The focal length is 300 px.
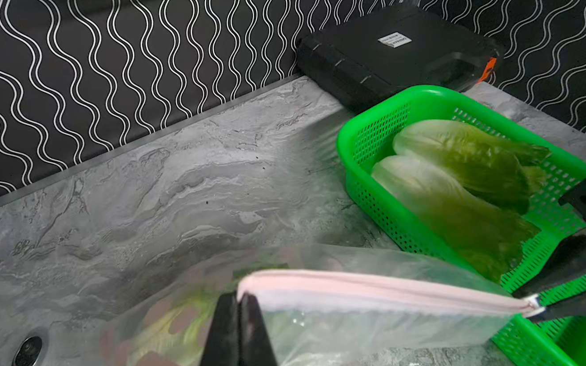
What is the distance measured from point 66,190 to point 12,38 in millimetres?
218

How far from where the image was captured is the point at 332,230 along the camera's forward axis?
46.6cm

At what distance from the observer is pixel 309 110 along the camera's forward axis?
61.7 cm

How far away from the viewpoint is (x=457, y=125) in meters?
0.48

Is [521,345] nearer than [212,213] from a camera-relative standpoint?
Yes

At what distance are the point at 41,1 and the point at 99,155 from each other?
256 millimetres

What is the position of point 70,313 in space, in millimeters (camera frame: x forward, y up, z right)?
(339, -148, -269)

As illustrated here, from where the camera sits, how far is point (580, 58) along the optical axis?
0.66m

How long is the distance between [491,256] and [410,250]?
0.09 meters

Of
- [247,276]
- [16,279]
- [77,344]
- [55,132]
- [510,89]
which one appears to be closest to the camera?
[247,276]

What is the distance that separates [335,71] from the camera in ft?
2.00

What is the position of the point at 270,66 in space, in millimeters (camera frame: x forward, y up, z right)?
(653, 249, -53)

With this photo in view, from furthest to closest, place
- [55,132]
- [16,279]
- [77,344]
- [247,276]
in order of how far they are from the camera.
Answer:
[55,132] > [16,279] > [77,344] > [247,276]

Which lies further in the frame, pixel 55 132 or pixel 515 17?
pixel 515 17

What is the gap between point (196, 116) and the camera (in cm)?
58.3

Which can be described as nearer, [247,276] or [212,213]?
[247,276]

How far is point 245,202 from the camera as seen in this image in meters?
0.47

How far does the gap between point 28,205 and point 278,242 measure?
0.38m

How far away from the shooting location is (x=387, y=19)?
73.3cm

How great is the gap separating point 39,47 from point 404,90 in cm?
58.6

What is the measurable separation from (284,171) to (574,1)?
629mm

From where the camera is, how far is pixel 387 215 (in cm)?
43.5

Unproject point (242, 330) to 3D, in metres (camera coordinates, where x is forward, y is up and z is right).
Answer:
(0.080, -0.035, -0.014)
